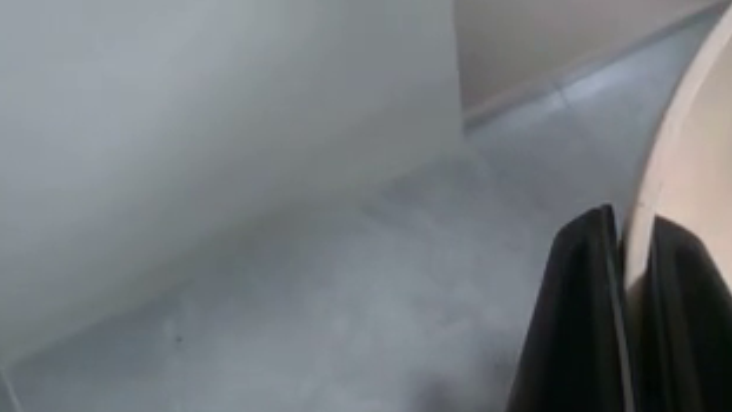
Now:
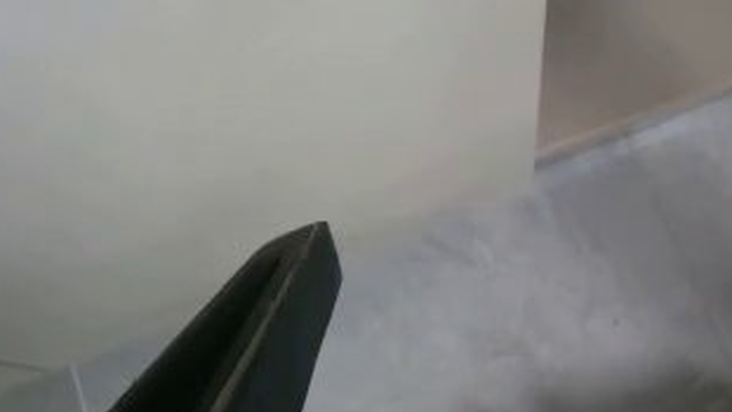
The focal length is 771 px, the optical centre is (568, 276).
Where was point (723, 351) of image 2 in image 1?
hidden
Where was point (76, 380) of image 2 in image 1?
[9, 385]
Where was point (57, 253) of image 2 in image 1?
out of view
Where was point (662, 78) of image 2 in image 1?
[588, 26]
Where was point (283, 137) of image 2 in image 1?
[186, 113]
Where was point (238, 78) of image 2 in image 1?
[124, 52]
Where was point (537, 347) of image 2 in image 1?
[486, 310]
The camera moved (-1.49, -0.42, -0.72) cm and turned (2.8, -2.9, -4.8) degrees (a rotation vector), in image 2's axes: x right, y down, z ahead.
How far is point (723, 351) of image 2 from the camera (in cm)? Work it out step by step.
Match in image 1: hidden, so can't triangulate
Depth ≈ 71.3 cm
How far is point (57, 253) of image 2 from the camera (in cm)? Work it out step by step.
Match in image 1: out of view, so can't triangulate
Depth ≈ 39.0 cm
